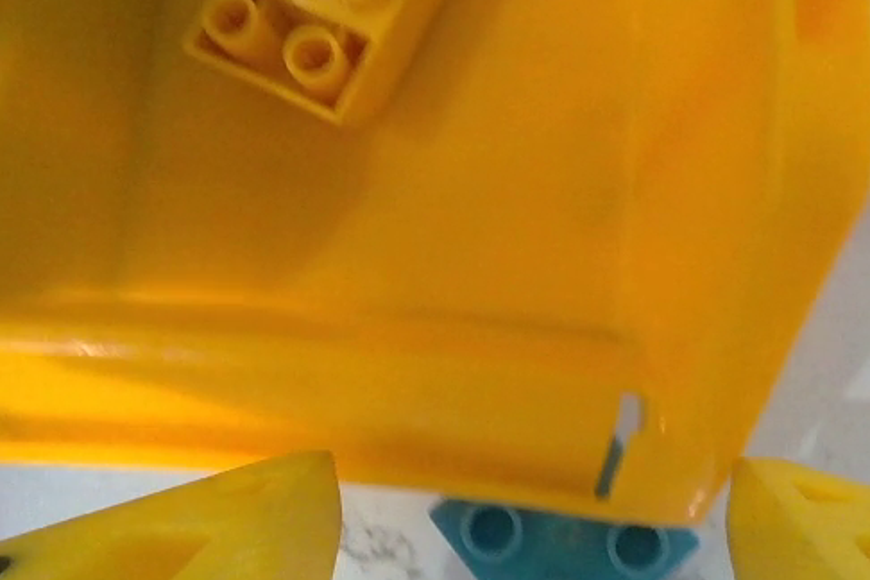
(1) If this photo were flipped horizontally, which side of the small blue lego seen at (x=562, y=575) would the yellow lego seen at (x=321, y=8) appear on, left or right? Return JSON.
Solution: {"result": "right"}
(2) If tape were laid horizontally from the left edge of the picture, which would it reach only using more tape, the small blue lego seen at (x=562, y=575) or the yellow lego seen at (x=321, y=8)? Return JSON.
Solution: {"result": "the small blue lego"}
